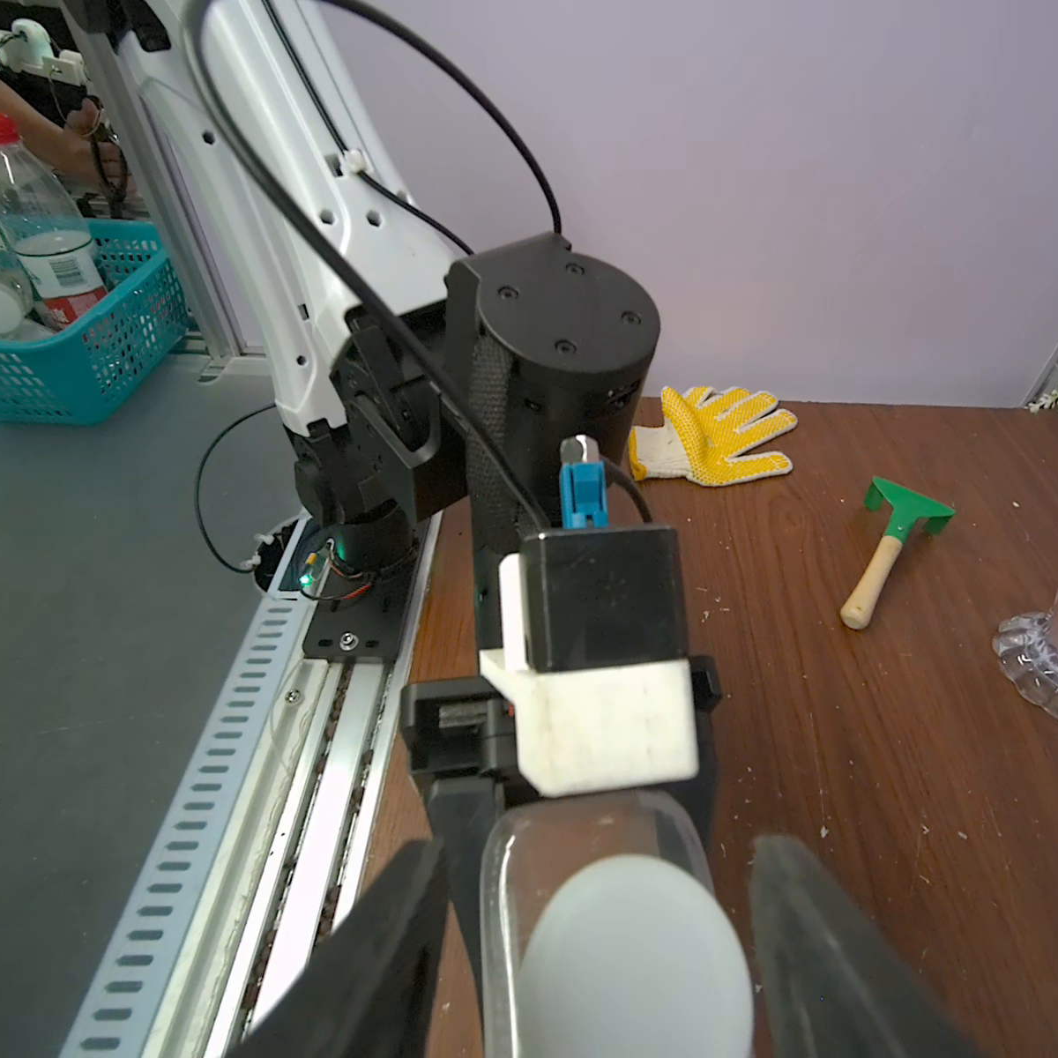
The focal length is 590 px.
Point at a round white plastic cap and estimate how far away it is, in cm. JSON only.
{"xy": [629, 979], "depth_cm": 9.2}
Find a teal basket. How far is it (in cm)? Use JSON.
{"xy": [65, 380], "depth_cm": 60.1}
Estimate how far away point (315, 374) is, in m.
0.366
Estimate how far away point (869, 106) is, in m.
0.548
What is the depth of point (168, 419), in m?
0.658
